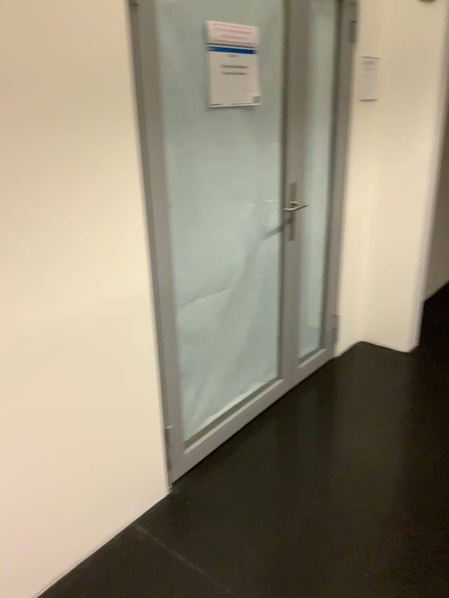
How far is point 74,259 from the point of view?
1480 millimetres

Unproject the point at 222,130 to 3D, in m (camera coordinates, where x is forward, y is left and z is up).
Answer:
(2.02, 0.01, 0.65)

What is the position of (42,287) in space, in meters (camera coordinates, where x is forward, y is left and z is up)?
(1.41, 0.51, 0.01)

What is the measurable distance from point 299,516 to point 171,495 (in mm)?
520

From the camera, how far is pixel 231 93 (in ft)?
6.40

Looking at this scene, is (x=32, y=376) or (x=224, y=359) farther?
(x=224, y=359)

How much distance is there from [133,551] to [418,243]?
2294mm

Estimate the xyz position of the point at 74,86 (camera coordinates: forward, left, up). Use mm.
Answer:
(1356, 403, 559)

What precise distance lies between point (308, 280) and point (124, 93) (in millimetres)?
1635

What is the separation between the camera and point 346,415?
253cm

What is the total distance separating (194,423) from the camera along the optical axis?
2230mm

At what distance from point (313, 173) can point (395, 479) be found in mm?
1489

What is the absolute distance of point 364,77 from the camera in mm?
2643

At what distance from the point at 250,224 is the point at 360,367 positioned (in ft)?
4.28

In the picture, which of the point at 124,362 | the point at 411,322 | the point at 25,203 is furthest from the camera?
the point at 411,322

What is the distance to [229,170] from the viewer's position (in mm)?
2064

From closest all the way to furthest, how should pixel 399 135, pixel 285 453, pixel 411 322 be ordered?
pixel 285 453 → pixel 399 135 → pixel 411 322

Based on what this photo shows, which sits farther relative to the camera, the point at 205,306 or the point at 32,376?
the point at 205,306

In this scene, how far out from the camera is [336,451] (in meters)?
2.28

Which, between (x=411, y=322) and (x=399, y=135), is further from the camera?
(x=411, y=322)

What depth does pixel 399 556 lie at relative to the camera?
5.68 feet

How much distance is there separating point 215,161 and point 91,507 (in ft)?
4.48

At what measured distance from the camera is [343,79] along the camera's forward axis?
8.33 ft
